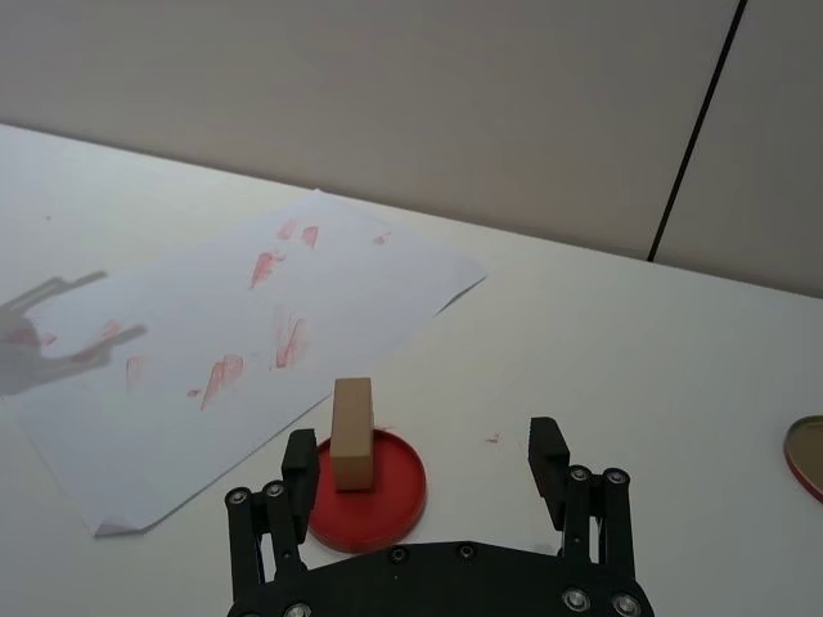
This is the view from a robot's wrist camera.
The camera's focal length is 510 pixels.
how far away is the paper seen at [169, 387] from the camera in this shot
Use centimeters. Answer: Roughly 30.8cm.
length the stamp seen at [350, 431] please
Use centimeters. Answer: Around 5.4cm, longest side.
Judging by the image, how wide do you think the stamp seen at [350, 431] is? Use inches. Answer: About 0.8in across.
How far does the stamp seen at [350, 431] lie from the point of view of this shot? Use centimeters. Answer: The depth is 23.8cm.
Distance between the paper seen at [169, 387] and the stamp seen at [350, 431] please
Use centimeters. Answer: That's roughly 13.9cm.
